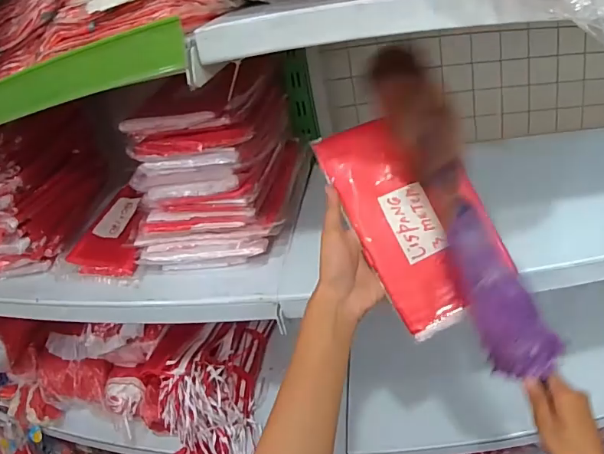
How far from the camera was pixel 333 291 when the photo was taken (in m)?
0.450

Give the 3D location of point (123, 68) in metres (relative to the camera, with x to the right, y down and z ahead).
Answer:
(-0.174, -0.132, 0.398)

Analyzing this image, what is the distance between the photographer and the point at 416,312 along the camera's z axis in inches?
18.24

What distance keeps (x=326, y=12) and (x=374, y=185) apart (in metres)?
0.201

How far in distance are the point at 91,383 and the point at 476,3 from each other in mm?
952

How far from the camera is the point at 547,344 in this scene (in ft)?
1.277

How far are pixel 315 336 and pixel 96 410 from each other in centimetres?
68.2

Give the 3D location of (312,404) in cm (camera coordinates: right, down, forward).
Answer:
(-0.1, 15.5, 39.9)

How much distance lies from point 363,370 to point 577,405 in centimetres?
55.5

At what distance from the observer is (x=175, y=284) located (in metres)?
0.621

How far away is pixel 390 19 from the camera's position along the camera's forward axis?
1.111 feet

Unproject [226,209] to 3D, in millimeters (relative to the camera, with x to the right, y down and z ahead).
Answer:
(-96, -19, 588)

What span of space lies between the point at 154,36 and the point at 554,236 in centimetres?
48.7

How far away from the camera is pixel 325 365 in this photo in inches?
16.67

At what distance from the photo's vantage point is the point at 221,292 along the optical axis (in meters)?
0.604

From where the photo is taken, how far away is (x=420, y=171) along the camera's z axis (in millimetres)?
451

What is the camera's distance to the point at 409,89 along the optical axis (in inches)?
17.52
